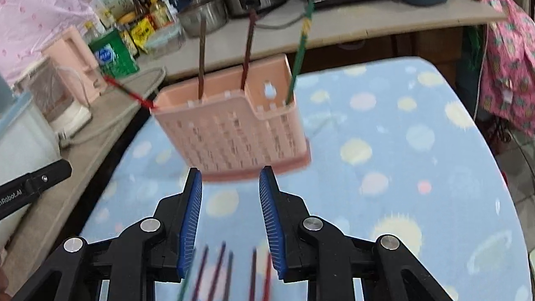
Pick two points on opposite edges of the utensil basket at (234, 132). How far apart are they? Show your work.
Real size ≈ 16.0 cm
Edge pixels: (216, 72), (242, 179)
Apparent size = sqrt((242 - 216)^2 + (179 - 72)^2) = 110 px
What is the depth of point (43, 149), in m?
0.431
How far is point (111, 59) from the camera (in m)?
0.796
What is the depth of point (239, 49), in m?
0.703
